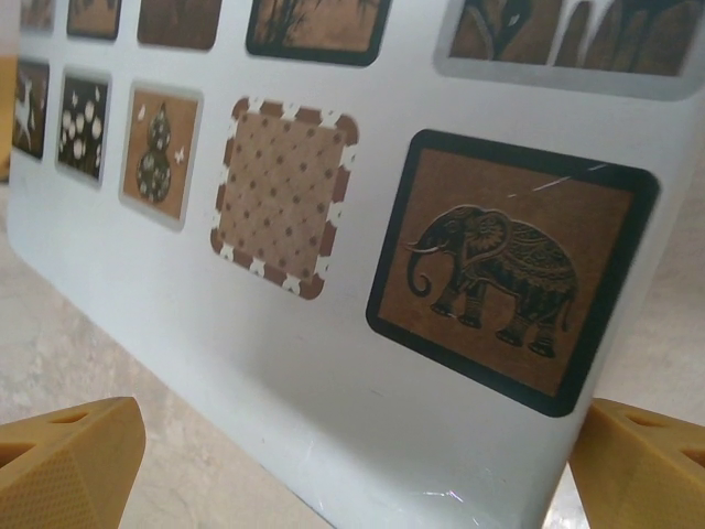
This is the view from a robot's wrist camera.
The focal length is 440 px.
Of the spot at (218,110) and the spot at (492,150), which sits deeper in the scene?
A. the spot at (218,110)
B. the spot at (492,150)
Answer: A. the spot at (218,110)
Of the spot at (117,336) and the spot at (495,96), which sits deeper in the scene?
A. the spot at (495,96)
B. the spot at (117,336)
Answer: B. the spot at (117,336)
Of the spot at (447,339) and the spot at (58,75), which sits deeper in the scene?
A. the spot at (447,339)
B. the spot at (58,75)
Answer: B. the spot at (58,75)
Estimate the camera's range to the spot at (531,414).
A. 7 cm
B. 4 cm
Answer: A. 7 cm
